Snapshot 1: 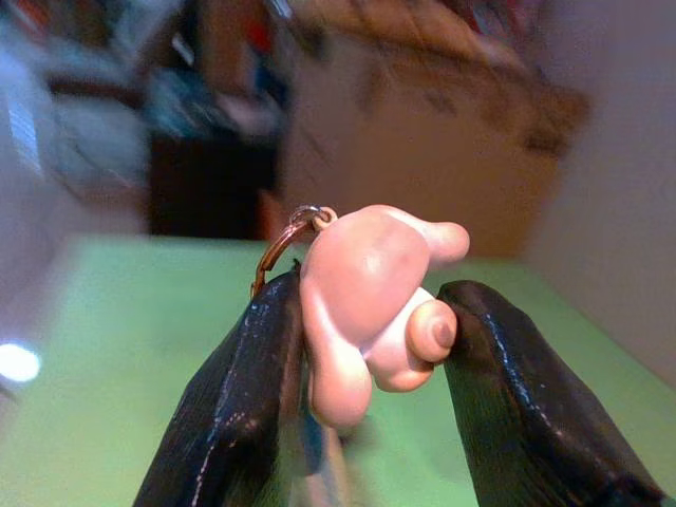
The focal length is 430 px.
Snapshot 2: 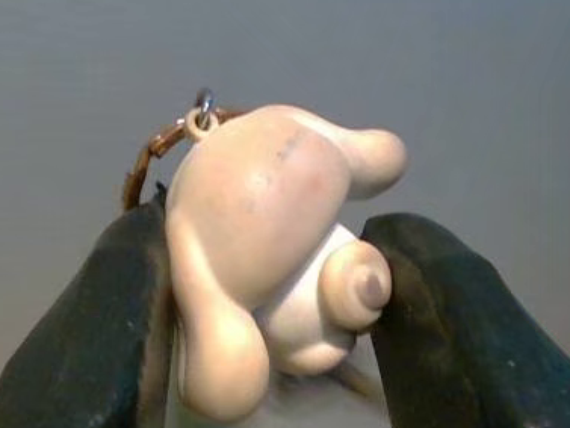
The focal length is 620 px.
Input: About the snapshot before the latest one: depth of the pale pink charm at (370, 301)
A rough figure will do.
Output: 8 centimetres
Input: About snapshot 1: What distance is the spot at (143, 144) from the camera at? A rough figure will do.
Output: 81 centimetres
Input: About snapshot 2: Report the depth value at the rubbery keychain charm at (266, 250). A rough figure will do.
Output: 8 centimetres
